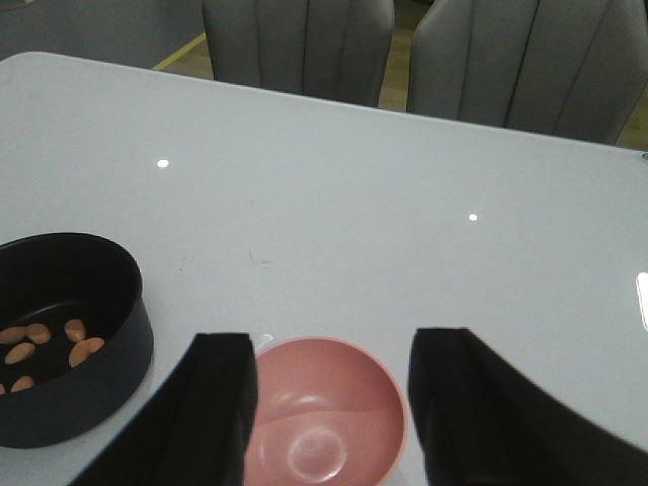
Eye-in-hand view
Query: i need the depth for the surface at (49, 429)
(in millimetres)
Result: That's 381 mm.
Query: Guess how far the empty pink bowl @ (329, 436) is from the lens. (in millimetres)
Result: The depth is 394 mm.
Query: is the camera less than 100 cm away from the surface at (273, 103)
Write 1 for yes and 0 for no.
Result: 1
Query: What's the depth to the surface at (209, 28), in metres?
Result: Roughly 1.173 m.
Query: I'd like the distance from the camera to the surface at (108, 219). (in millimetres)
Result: The camera is 612 mm from the surface at (108, 219).
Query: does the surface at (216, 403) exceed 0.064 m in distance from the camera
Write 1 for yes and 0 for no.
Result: 1
